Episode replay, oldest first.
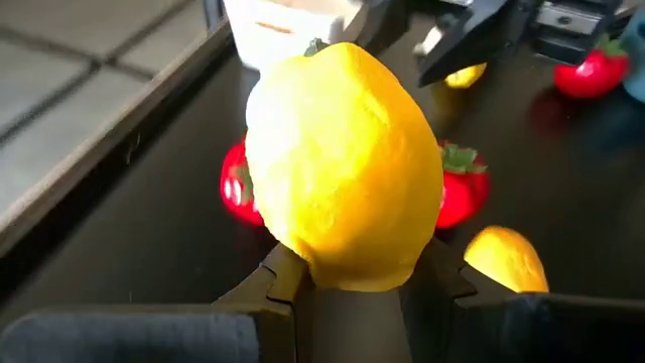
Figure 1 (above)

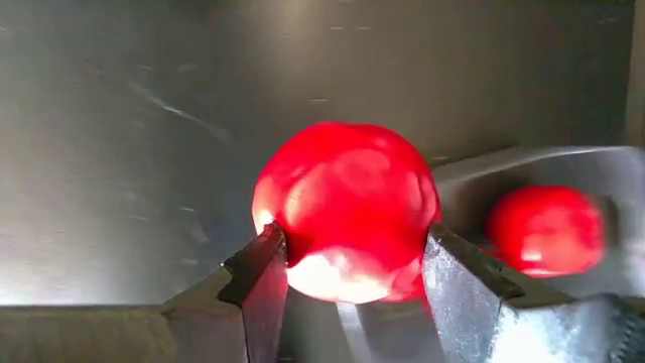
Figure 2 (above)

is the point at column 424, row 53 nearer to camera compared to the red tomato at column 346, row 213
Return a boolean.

False

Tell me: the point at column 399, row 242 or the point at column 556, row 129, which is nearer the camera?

The point at column 399, row 242

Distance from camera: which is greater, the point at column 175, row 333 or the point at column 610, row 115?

The point at column 610, row 115

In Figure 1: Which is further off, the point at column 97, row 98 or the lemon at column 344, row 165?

The point at column 97, row 98

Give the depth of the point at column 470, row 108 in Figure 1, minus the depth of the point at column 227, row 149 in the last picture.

13.6cm

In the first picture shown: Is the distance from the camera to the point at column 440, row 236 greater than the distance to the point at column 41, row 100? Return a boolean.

False

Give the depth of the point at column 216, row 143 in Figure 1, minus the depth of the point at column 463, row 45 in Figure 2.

8.3cm

